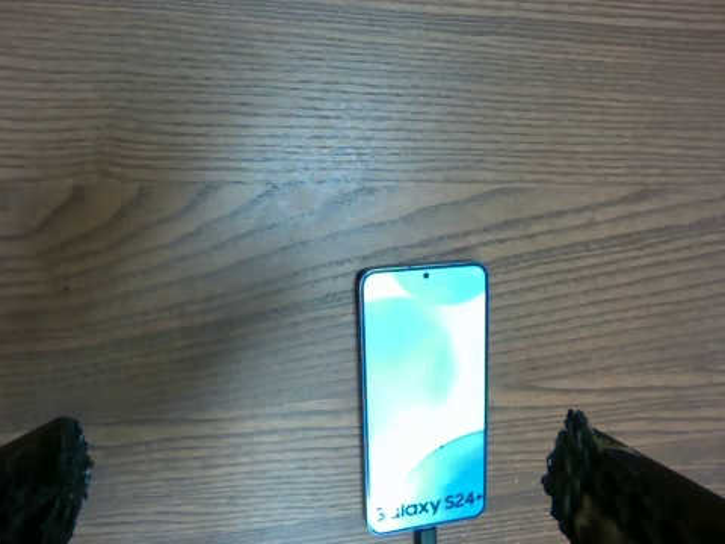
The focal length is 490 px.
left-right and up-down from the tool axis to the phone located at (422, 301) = right: 5 centimeters and down: 6 centimeters
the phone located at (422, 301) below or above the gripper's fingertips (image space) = above
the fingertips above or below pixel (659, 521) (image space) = above
